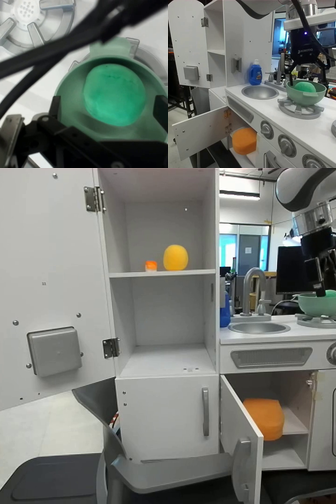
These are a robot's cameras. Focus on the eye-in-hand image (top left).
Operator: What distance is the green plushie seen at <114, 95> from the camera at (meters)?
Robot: 0.154 meters.
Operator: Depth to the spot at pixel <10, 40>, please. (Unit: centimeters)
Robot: I'd estimate 25.6 centimeters.
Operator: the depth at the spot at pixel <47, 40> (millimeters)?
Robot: Depth: 241 millimeters.
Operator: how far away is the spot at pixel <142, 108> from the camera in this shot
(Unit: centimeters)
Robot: The depth is 16.5 centimeters.
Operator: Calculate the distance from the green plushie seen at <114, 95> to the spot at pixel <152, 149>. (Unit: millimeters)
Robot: My estimate is 71 millimeters.
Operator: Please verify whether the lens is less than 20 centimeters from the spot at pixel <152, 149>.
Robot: Yes.
